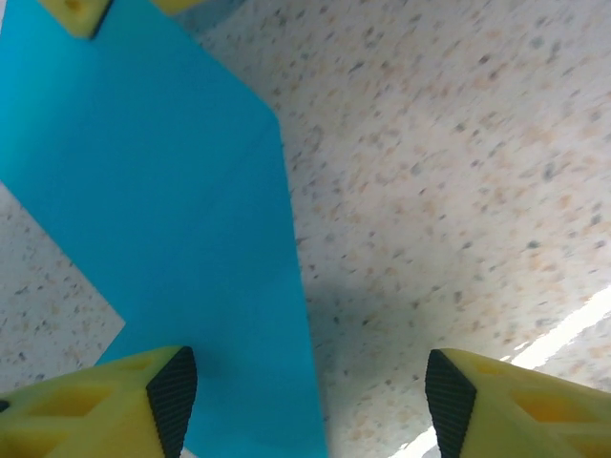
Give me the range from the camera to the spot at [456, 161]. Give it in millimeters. Roughly 112 millimeters.
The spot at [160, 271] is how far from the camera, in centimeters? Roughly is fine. Roughly 13 centimeters.
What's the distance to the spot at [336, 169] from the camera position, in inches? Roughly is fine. Roughly 5 inches.
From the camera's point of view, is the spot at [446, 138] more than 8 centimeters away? Yes.
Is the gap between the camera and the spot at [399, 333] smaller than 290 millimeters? Yes.
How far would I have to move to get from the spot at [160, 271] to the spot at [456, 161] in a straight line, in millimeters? Roughly 105 millimeters.
